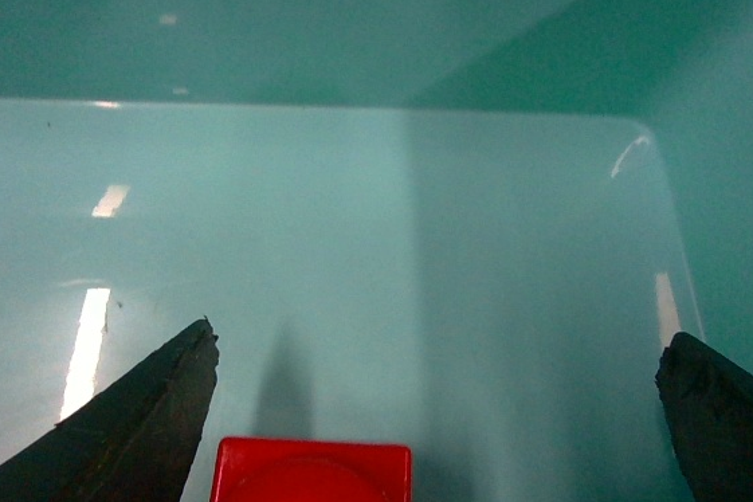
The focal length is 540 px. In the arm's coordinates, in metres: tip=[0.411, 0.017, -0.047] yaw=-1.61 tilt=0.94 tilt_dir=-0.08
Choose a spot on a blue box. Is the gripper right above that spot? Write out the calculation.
Blue box: at (356, 222)
Going straight down, the gripper lands at: (421, 363)
Gap right in the picture ≈ -0.016 m
Gap up in the picture ≈ 0.035 m
Picture right, in the arm's axes = (cos(yaw), sin(yaw)) = (cos(-1.61), sin(-1.61)) = (-0.039, -0.999)
Picture up, in the arm's axes = (-sin(yaw), cos(yaw)) = (0.999, -0.039)
Move = gap right × picture right + gap up × picture up = -0.016 × (-0.039, -0.999) + 0.035 × (0.999, -0.039) = (0.036, 0.015) m
Goal = tip + move = (0.411, 0.017) + (0.036, 0.015) = (0.447, 0.032) m
Length of the move = √(0.036² + 0.015²) = 0.039 m
Lined up (within 0.02 m)? 0.039 ≥ 0.02, so no
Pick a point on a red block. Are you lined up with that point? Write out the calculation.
Red block: at (312, 483)
Going straight down, the gripper lands at: (421, 363)
Gap right in the picture ≈ -0.021 m
Gap up in the picture ≈ -0.024 m
Picture right, in the arm's axes = (cos(yaw), sin(yaw)) = (cos(-1.61), sin(-1.61)) = (-0.039, -0.999)
Picture up, in the arm's axes = (-sin(yaw), cos(yaw)) = (0.999, -0.039)
Move = gap right × picture right + gap up × picture up = -0.021 × (-0.039, -0.999) + (-0.024) × (0.999, -0.039) = (-0.023, 0.022) m
Goal = tip + move = (0.411, 0.017) + (-0.023, 0.022) = (0.388, 0.039) m
Length of the move = √((-0.023)² + 0.022²) = 0.032 m
Lined up (within 0.02 m)? 0.032 ≥ 0.02, so no
